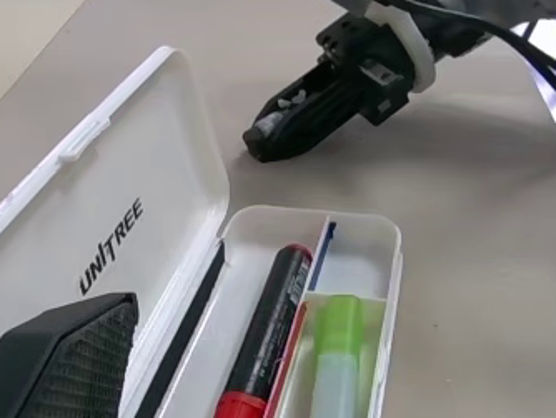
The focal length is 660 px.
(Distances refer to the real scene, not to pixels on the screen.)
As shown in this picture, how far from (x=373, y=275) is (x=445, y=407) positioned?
81mm

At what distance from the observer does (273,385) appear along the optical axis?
0.25m

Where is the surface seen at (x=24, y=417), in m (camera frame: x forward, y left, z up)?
(0.065, 0.025, -0.021)

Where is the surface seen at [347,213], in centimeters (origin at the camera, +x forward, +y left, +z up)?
(33.0, -3.5, -0.3)

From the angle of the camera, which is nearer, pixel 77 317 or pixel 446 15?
pixel 77 317

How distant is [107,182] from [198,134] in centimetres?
7.6

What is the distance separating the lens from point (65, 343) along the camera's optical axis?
3.01 inches

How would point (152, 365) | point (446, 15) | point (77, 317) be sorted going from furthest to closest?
point (446, 15)
point (152, 365)
point (77, 317)

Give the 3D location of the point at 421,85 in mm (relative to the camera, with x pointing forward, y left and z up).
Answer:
(379, -82, 70)

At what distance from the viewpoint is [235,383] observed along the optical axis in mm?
249

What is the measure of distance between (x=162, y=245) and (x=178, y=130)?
0.177ft

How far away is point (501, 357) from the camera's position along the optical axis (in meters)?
0.27

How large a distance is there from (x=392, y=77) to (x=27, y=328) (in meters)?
0.32

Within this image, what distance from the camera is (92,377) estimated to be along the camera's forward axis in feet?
0.28

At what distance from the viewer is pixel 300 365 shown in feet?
0.88

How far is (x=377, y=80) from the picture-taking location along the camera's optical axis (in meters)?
0.37

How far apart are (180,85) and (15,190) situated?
0.12 m

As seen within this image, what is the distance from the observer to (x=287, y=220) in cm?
33.6

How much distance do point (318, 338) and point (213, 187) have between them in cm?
9.5

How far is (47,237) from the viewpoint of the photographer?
208 mm

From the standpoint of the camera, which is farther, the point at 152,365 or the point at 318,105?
the point at 318,105

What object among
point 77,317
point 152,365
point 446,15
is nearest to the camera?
point 77,317
